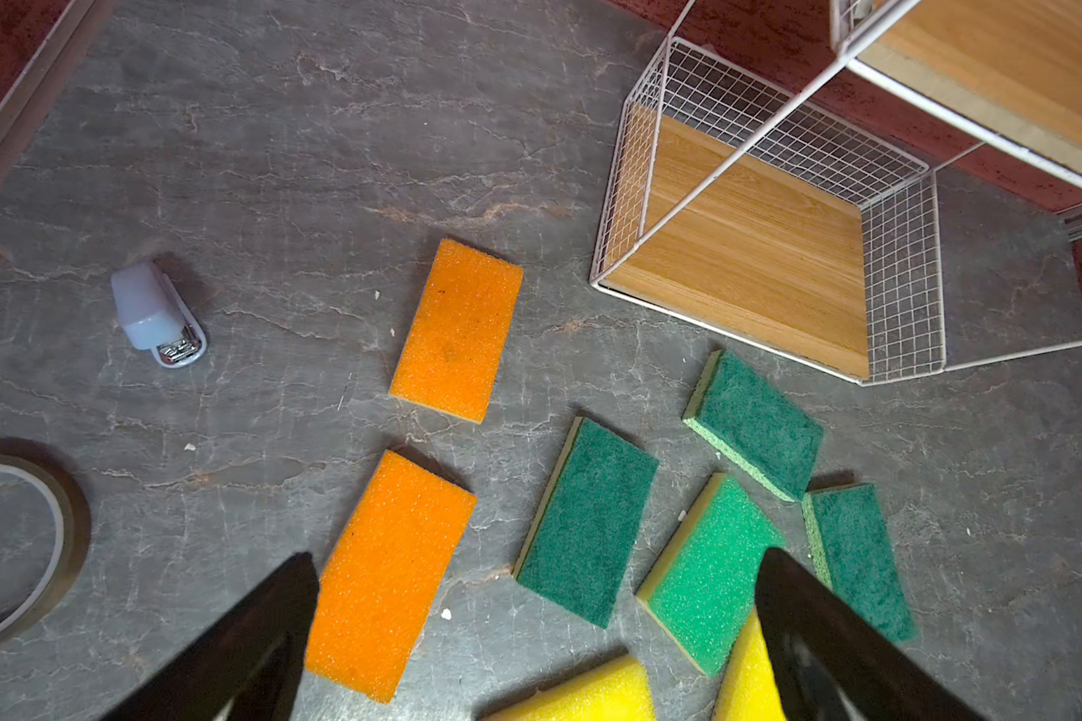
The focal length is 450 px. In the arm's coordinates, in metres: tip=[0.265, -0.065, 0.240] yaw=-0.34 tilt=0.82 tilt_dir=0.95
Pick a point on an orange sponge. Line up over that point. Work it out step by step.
Orange sponge: at (393, 551)
Where the gripper would land: (435, 510)
Error right in the picture ≈ -0.024 m
Error up in the picture ≈ -0.022 m
Picture right, in the arm's axes = (cos(yaw), sin(yaw)) = (cos(-0.34), sin(-0.34)) = (0.943, -0.333)
Picture up, in the arm's axes = (-sin(yaw), cos(yaw)) = (0.333, 0.943)
Move = error right × picture right + error up × picture up = -0.024 × (0.943, -0.333) + (-0.022) × (0.333, 0.943) = (-0.030, -0.013) m
New position = tip + move = (0.265, -0.065) + (-0.030, -0.013) = (0.235, -0.078) m
Distance to move = √((-0.030)² + (-0.013)²) = 0.033 m
Lined up already (within 0.02 m)? 0.033 ≥ 0.02, so no
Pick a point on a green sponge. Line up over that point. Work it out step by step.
Green sponge: at (573, 557)
Where the gripper would land: (435, 510)
Error right in the picture ≈ 0.096 m
Error up in the picture ≈ -0.031 m
Picture right, in the arm's axes = (cos(yaw), sin(yaw)) = (cos(-0.34), sin(-0.34)) = (0.943, -0.333)
Picture up, in the arm's axes = (-sin(yaw), cos(yaw)) = (0.333, 0.943)
Move = error right × picture right + error up × picture up = 0.096 × (0.943, -0.333) + (-0.031) × (0.333, 0.943) = (0.080, -0.061) m
New position = tip + move = (0.265, -0.065) + (0.080, -0.061) = (0.345, -0.126) m
Distance to move = √(0.080² + (-0.061)²) = 0.101 m
Lined up already (within 0.02 m)? 0.101 ≥ 0.02, so no
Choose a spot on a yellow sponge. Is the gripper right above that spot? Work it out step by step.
Yellow sponge: at (609, 694)
Where the gripper would land: (435, 510)
Error right in the picture ≈ 0.119 m
Error up in the picture ≈ -0.109 m
Picture right, in the arm's axes = (cos(yaw), sin(yaw)) = (cos(-0.34), sin(-0.34)) = (0.943, -0.333)
Picture up, in the arm's axes = (-sin(yaw), cos(yaw)) = (0.333, 0.943)
Move = error right × picture right + error up × picture up = 0.119 × (0.943, -0.333) + (-0.109) × (0.333, 0.943) = (0.076, -0.142) m
New position = tip + move = (0.265, -0.065) + (0.076, -0.142) = (0.341, -0.207) m
Distance to move = √(0.076² + (-0.142)²) = 0.161 m
Lined up (within 0.02 m)? 0.161 ≥ 0.02, so no
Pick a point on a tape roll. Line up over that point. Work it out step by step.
Tape roll: at (72, 524)
Where the gripper would land: (435, 510)
Error right in the picture ≈ -0.192 m
Error up in the picture ≈ -0.003 m
Picture right, in the arm's axes = (cos(yaw), sin(yaw)) = (cos(-0.34), sin(-0.34)) = (0.943, -0.333)
Picture up, in the arm's axes = (-sin(yaw), cos(yaw)) = (0.333, 0.943)
Move = error right × picture right + error up × picture up = -0.192 × (0.943, -0.333) + (-0.003) × (0.333, 0.943) = (-0.182, 0.061) m
New position = tip + move = (0.265, -0.065) + (-0.182, 0.061) = (0.083, -0.004) m
Distance to move = √((-0.182)² + 0.061²) = 0.192 m
Lined up already (within 0.02 m)? 0.192 ≥ 0.02, so no
